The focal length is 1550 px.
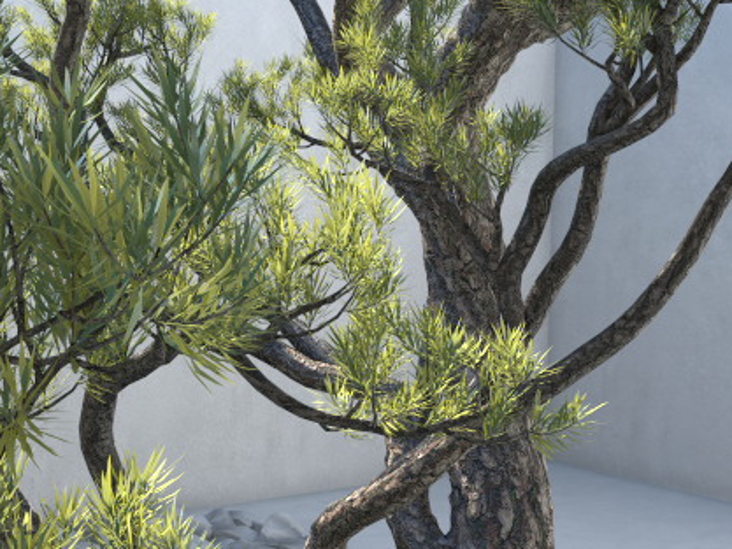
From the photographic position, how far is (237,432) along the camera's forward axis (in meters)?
5.51

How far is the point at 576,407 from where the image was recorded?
43.1 inches

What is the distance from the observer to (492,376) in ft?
3.67

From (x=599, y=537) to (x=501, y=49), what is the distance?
3403 mm

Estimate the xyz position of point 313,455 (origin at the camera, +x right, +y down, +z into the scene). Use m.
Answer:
(-0.20, 0.66, 5.74)

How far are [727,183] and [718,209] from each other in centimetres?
3

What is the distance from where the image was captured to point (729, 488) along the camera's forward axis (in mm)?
5815

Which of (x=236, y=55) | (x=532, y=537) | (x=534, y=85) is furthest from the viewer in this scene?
(x=534, y=85)

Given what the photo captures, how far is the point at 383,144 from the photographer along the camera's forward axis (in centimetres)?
165

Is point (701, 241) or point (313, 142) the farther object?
point (313, 142)

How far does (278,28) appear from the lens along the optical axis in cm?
549

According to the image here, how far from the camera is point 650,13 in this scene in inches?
58.8

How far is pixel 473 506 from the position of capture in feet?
7.13

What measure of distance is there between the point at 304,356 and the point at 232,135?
1.91 metres

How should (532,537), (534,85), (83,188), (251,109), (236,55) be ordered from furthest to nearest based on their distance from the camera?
(534,85) → (236,55) → (251,109) → (532,537) → (83,188)

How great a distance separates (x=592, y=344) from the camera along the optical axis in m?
1.64

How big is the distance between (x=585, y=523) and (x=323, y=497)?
0.94 m

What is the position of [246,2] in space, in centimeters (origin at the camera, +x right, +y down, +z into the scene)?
(-42, -95, 540)

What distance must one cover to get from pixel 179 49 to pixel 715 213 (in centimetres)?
125

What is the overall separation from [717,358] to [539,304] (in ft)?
14.1

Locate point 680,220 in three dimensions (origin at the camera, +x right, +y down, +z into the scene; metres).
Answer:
(1.17, -0.20, 5.93)

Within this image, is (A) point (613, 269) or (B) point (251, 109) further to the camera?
(A) point (613, 269)

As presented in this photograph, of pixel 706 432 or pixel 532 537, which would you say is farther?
pixel 706 432
